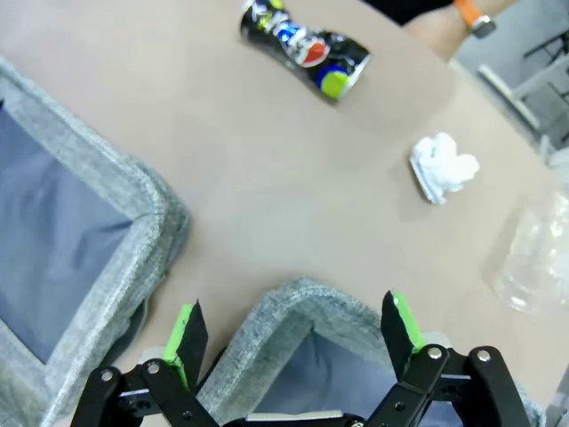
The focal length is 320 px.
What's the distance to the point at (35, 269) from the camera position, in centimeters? 21.6
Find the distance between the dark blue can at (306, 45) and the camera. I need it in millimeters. 232
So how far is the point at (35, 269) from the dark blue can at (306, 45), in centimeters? 28.9
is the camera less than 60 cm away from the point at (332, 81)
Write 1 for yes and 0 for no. 1
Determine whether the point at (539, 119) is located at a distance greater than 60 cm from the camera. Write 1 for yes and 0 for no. 1
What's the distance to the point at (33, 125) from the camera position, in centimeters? 22.5
